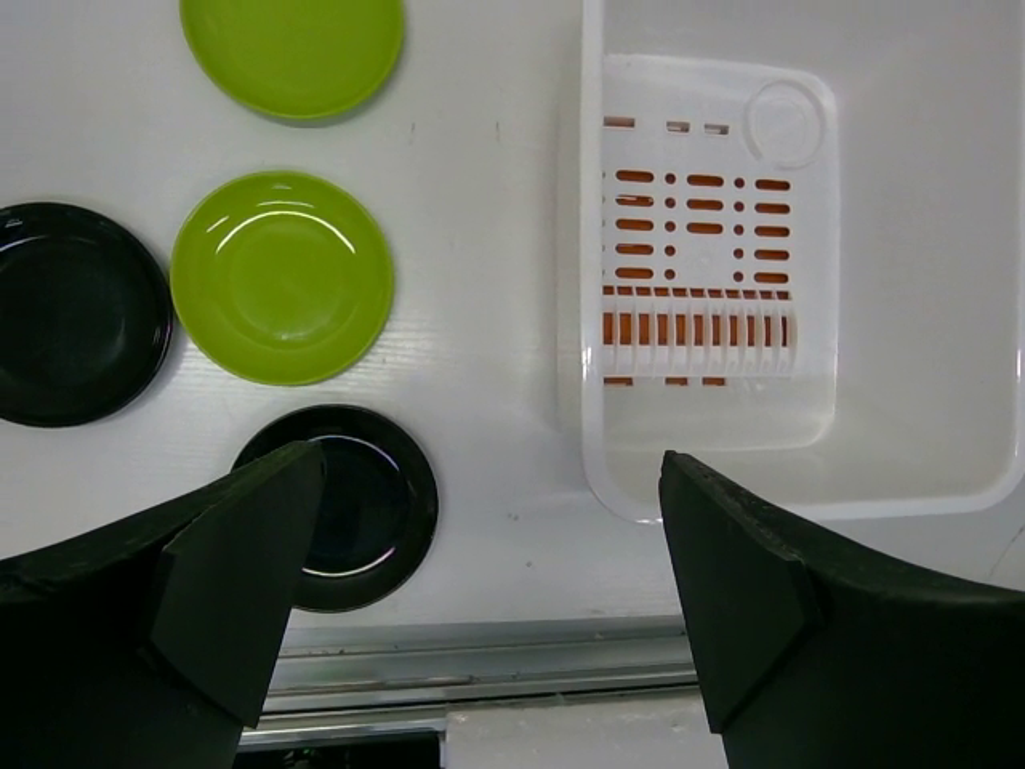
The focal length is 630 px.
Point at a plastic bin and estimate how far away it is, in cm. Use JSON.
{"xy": [791, 183], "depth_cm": 50.0}
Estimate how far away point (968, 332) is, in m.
0.401
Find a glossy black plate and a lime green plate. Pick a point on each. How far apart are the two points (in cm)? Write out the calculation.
Glossy black plate: at (87, 316), depth ≈ 42.8 cm
Lime green plate: at (282, 281), depth ≈ 45.3 cm
Offset in the image plane ≈ 13.0 cm
Depth offset = 45.3 − 42.8 = 2.5 cm
Total distance = √(offset in the image plane² + depth offset²) = √(13.0² + 2.5²) = 13.2 cm
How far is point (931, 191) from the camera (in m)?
0.428
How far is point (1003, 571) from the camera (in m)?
0.571
